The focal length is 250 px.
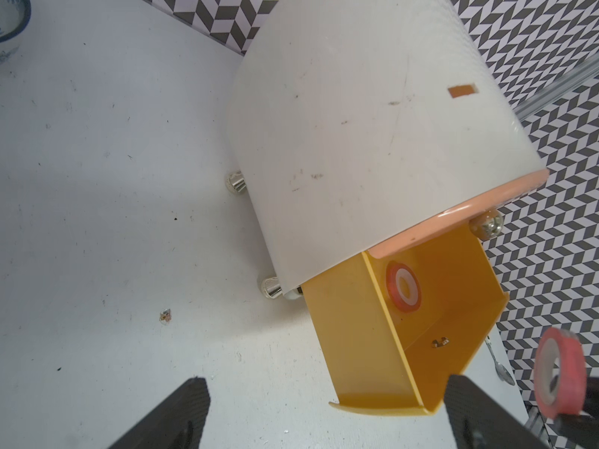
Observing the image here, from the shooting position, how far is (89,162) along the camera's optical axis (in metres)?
0.239

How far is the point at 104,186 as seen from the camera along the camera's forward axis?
23.8 centimetres

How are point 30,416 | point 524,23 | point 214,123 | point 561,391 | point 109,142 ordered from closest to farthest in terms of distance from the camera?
1. point 561,391
2. point 30,416
3. point 109,142
4. point 214,123
5. point 524,23

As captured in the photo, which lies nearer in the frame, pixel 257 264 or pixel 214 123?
pixel 257 264

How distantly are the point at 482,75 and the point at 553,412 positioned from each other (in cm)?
20.2

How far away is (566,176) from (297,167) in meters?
0.799

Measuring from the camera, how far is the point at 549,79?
0.607m

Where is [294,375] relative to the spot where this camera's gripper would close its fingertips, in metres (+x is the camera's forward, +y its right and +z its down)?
(0.183, -0.009, 0.104)

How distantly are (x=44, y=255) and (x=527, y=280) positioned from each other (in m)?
0.934

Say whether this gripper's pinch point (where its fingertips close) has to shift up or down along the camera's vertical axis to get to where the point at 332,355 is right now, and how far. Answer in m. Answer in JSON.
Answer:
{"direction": "down", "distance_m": 0.036}

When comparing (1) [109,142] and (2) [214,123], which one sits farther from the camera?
(2) [214,123]

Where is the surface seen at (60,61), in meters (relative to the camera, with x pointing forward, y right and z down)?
(0.258, -0.229, -0.146)

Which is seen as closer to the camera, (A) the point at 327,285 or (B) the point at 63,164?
(A) the point at 327,285

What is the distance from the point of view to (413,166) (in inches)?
5.38

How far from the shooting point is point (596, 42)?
53.9 cm

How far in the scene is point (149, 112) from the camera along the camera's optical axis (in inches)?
11.50

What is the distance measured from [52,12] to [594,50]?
966 mm

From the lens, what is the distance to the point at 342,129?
0.154 meters

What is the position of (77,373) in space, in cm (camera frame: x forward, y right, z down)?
(18.3, -16.0, 10.1)

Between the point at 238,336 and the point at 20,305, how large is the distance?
163 mm

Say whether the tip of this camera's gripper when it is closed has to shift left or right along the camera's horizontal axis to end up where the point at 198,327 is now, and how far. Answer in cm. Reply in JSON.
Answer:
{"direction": "left", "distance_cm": 9.9}

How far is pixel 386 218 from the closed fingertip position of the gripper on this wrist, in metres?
0.087

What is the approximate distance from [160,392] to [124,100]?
0.273 metres

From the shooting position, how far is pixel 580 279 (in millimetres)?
569

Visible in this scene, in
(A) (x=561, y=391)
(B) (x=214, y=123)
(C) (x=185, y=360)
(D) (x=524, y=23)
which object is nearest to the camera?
(A) (x=561, y=391)

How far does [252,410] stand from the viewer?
23.8cm

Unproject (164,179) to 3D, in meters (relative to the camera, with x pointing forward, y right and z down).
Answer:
(0.273, -0.141, -0.044)
